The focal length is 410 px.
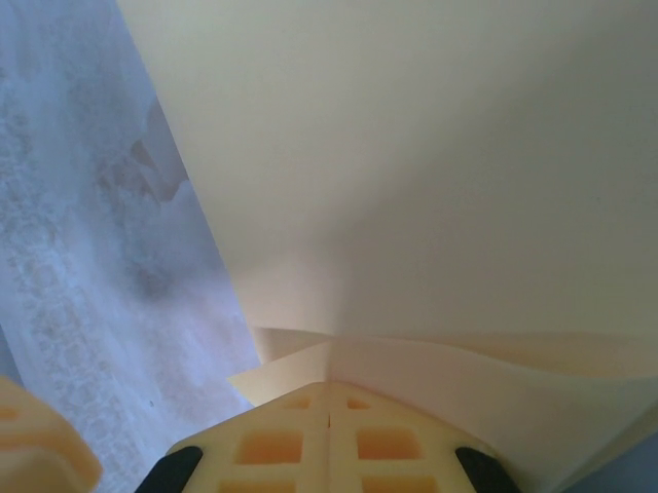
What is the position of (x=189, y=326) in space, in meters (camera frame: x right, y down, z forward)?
(-0.046, 0.025, 0.133)

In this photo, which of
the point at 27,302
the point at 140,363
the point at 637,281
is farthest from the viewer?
the point at 27,302

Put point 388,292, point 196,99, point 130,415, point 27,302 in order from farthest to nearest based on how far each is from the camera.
point 27,302 → point 130,415 → point 196,99 → point 388,292

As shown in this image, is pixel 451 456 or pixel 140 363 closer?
pixel 451 456

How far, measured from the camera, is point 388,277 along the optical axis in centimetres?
7.3

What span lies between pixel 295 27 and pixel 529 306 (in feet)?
0.197

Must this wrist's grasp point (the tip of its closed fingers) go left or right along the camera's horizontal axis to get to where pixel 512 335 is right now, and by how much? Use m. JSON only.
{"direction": "right", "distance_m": 0.027}

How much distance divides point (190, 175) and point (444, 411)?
0.275ft

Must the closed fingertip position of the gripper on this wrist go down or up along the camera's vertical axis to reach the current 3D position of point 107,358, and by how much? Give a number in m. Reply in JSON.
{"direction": "down", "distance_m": 0.021}

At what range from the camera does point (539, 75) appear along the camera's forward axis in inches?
1.92

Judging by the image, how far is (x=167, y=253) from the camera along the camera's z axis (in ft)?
0.425

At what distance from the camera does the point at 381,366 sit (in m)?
0.079

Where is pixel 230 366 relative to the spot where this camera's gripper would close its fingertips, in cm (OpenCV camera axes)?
(-3.1, 0.0, 2.9)

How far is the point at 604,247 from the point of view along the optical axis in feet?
0.161

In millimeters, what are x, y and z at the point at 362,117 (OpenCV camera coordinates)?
(5, -22, 67)

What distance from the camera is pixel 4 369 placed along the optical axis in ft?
1.559

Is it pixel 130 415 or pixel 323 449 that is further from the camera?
pixel 130 415

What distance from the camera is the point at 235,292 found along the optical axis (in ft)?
0.356

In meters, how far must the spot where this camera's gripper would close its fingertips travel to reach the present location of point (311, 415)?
0.021

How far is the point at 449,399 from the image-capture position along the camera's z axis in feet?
0.230

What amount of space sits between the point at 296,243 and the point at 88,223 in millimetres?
127

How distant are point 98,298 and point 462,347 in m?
0.181

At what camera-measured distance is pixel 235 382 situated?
123mm

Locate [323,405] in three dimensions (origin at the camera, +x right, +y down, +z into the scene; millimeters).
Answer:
(-1, 30, 78)

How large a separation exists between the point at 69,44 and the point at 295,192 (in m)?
0.113

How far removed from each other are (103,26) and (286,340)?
10.5 cm

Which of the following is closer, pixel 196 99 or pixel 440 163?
pixel 440 163
